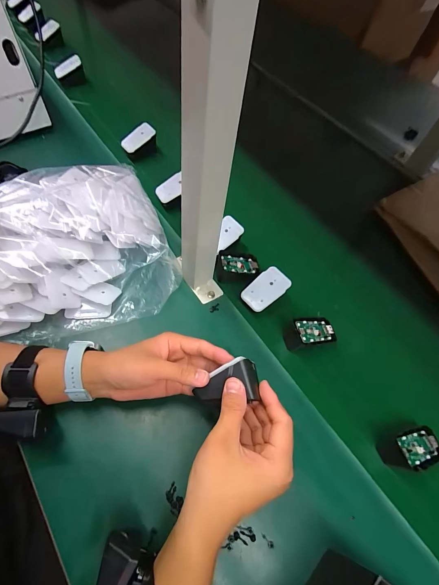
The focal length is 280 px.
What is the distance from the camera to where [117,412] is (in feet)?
1.100

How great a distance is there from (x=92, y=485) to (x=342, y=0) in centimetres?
177.5

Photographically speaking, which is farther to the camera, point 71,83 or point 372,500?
point 71,83

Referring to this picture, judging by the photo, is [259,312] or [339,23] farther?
[339,23]

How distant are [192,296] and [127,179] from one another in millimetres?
247

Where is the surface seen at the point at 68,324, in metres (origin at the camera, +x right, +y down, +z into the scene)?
(-0.226, 0.052, 0.388)

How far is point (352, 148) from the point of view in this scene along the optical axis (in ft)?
2.475

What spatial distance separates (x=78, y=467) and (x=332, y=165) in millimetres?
826

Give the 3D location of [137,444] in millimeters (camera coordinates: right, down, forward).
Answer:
(-106, 198, 318)

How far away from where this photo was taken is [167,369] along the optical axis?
0.886 feet

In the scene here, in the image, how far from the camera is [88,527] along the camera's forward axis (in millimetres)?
255

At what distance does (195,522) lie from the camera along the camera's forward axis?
0.199m

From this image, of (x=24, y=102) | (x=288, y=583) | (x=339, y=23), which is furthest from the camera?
(x=339, y=23)

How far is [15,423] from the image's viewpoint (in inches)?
10.23

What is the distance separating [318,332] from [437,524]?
0.263 m

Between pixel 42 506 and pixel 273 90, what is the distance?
971 mm

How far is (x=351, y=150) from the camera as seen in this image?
0.757 m

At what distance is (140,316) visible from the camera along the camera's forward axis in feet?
1.347

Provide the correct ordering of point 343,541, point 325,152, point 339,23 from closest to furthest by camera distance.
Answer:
1. point 343,541
2. point 325,152
3. point 339,23

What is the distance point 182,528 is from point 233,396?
11.9 cm

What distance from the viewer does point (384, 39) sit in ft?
4.584

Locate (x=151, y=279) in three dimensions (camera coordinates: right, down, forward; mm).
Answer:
(-112, -13, 449)

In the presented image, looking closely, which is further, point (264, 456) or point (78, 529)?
point (78, 529)
